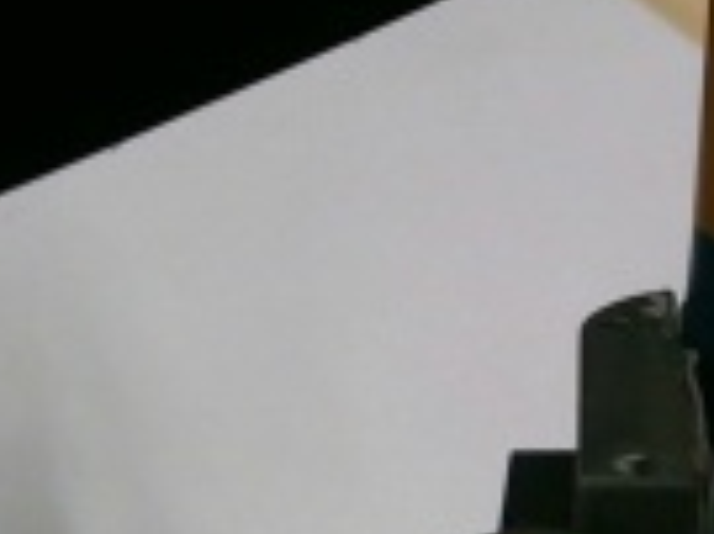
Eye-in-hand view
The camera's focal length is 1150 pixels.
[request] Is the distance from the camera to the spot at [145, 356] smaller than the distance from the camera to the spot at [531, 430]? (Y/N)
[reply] N
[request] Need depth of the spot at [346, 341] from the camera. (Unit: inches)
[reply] 17.5 inches
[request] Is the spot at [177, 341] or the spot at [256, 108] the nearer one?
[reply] the spot at [177, 341]
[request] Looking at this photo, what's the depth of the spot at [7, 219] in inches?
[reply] 21.7 inches
